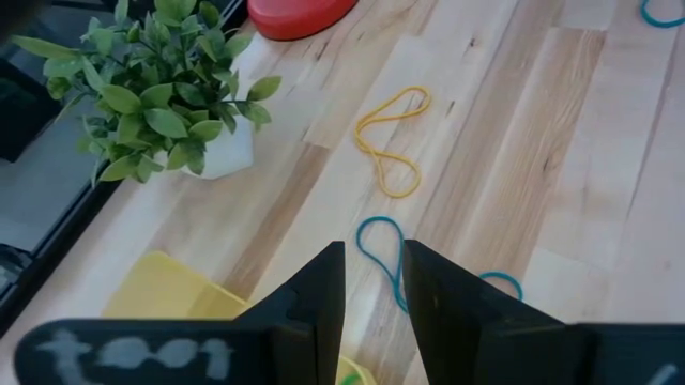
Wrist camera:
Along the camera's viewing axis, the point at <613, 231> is 0.218 metres out.
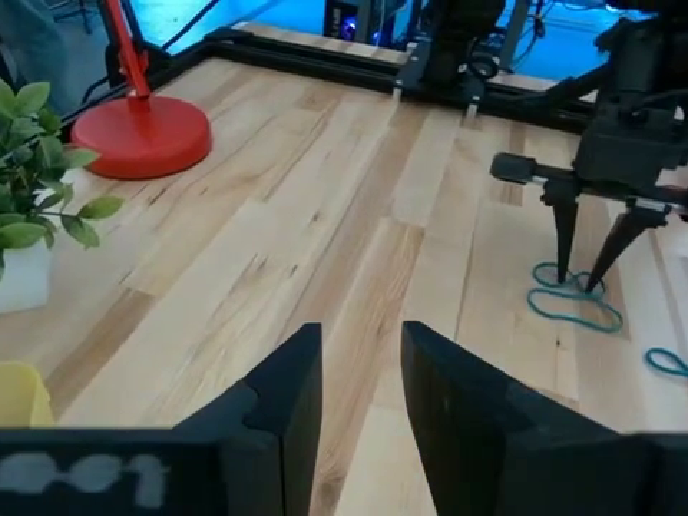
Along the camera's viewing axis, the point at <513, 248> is 0.443 metres out.
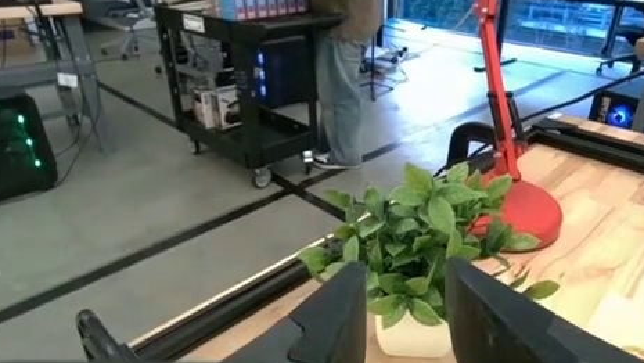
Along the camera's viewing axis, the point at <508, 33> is 4.470 metres out.
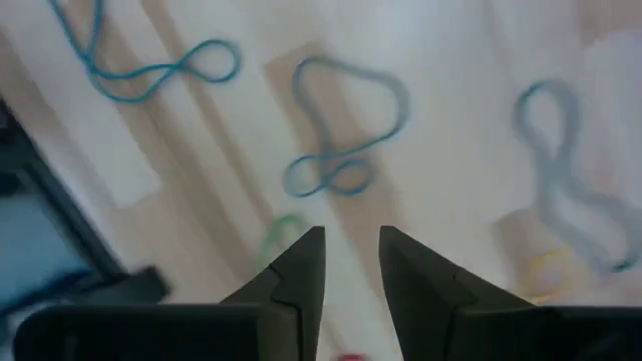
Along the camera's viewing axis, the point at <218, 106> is 0.189 metres out.
